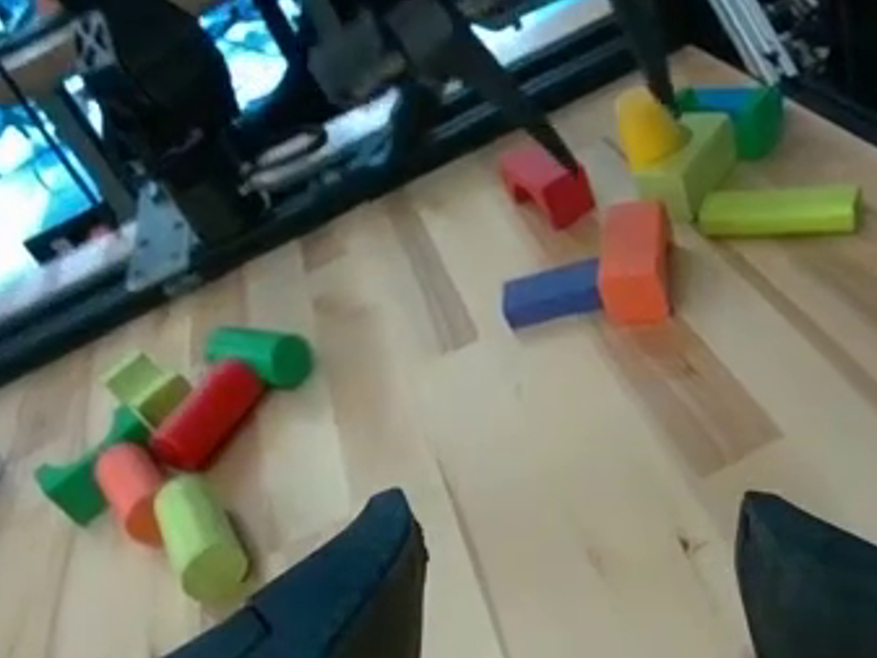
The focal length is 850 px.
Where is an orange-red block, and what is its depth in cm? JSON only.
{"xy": [126, 474], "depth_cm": 42.0}
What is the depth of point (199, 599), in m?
0.37
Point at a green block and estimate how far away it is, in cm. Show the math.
Position in the image: (271, 349)
Edge pixels: (205, 348), (311, 364)
Span in the image = √((311 - 205)² + (364 - 348)²) = 107 px
True span ≈ 6.3 cm
Depth = focal length · true span / span in the image = 850 · 6.3 / 107 = 50.0 cm
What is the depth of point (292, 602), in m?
0.07
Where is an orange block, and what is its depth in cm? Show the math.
Position in the image: (636, 219)
Edge pixels: (598, 263), (666, 261)
Span in the image = √((666 - 598)² + (263 - 261)²) = 68 px
True span ≈ 3.2 cm
Depth = focal length · true span / span in the image = 850 · 3.2 / 68 = 40.0 cm
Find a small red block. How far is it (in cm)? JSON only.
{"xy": [542, 185], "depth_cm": 47.7}
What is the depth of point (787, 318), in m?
0.37
